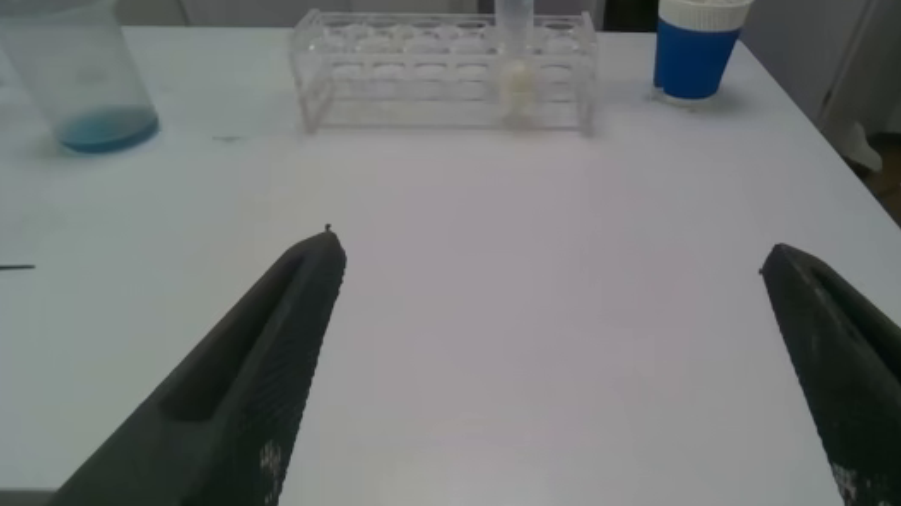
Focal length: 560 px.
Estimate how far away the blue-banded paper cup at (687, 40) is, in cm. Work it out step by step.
True size ≈ 6.3 cm
Edge pixels: (656, 38), (733, 43)
Size in the image = sqrt((733 - 656)^2 + (43 - 38)^2) = 77 px
Distance from the camera = focal length * true size / size in the image = 560 * 6.3 / 77 = 45.8 cm
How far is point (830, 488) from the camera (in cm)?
23.4
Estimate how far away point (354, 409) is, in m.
0.26
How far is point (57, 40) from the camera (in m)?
0.37
